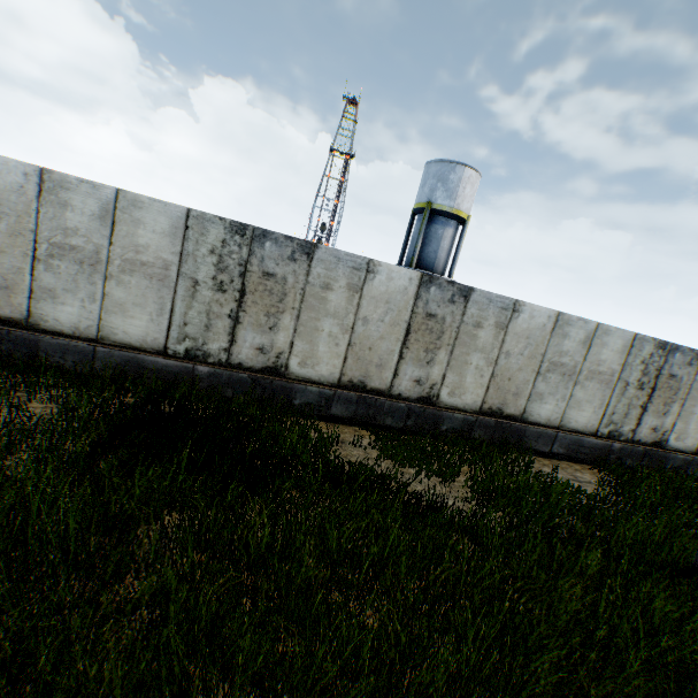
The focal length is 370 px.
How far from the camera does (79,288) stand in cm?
691

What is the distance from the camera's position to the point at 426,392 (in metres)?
8.80

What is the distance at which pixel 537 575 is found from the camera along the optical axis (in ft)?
14.7

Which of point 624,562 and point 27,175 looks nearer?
point 624,562

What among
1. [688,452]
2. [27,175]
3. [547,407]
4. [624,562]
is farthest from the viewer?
[688,452]

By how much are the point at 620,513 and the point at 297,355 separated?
723cm

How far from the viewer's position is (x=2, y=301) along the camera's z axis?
673cm

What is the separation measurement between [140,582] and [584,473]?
404 inches

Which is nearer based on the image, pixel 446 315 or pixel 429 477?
pixel 429 477

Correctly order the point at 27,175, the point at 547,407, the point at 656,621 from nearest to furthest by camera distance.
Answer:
the point at 656,621 < the point at 27,175 < the point at 547,407

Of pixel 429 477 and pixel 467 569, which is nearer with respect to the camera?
pixel 467 569

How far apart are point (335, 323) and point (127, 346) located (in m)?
4.21

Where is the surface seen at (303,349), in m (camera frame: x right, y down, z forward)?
(-1.00, 0.00, 8.00)

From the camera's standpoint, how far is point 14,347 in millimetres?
6906

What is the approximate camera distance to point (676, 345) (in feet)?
32.5

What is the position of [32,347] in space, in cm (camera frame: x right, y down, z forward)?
(-600, -3, 696)

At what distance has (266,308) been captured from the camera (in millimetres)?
7652

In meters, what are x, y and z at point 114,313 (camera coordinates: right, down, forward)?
(-4.56, -0.70, 7.13)

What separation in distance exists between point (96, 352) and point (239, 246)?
3.49 meters

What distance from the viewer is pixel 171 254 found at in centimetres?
708

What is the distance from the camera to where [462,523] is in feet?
18.2

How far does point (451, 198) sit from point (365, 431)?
2183cm

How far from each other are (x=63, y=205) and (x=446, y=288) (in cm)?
761
